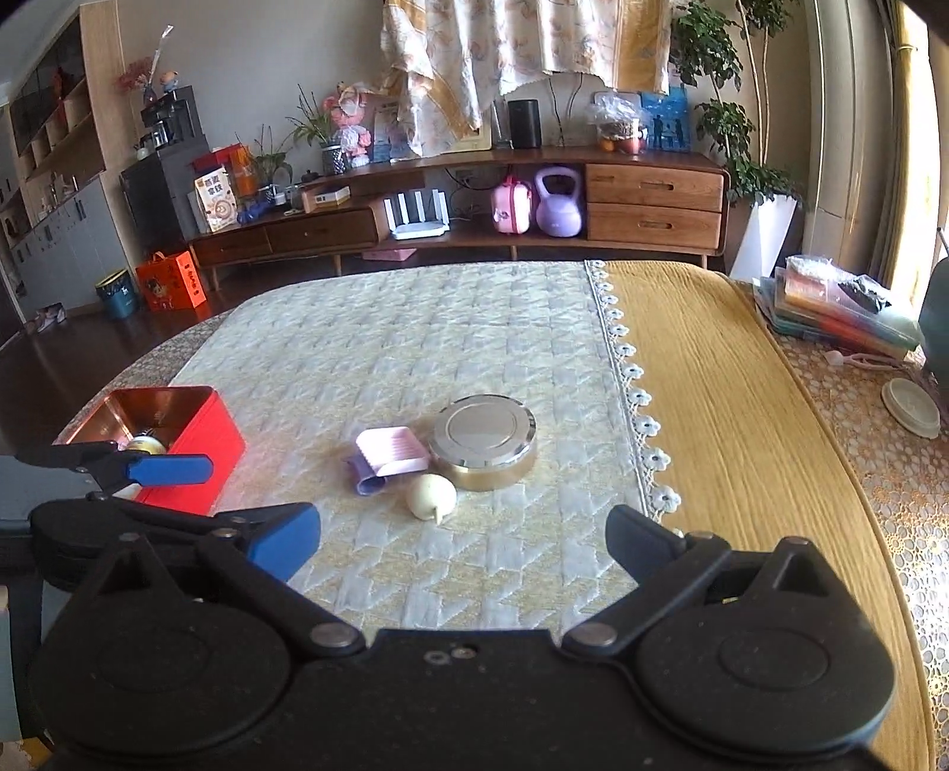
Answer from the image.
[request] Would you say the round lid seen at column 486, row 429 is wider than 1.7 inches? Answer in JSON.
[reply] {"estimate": true}
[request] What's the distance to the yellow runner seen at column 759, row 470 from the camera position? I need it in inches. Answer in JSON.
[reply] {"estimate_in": 10.5}
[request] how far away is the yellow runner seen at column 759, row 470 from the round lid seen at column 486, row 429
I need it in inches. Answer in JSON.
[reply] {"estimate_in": 8.0}
